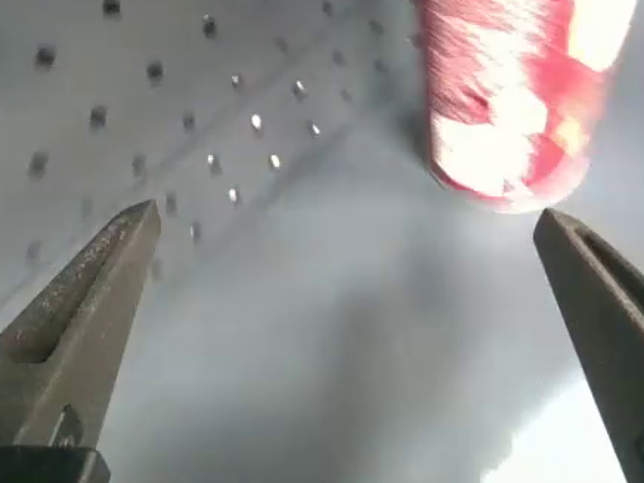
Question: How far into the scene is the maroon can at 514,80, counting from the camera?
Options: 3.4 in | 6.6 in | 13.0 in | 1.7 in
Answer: 6.6 in

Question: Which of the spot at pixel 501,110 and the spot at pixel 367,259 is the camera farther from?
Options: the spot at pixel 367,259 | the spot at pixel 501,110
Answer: the spot at pixel 367,259

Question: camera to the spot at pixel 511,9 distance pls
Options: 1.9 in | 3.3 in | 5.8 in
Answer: 5.8 in

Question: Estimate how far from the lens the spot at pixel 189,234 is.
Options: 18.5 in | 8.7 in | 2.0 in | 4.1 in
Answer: 8.7 in

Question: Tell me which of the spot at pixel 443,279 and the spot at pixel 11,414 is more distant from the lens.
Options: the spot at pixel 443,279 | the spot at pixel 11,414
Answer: the spot at pixel 443,279

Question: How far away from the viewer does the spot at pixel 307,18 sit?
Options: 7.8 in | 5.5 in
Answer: 7.8 in

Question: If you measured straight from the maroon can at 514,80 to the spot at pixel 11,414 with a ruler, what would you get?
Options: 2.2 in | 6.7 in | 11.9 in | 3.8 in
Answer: 6.7 in

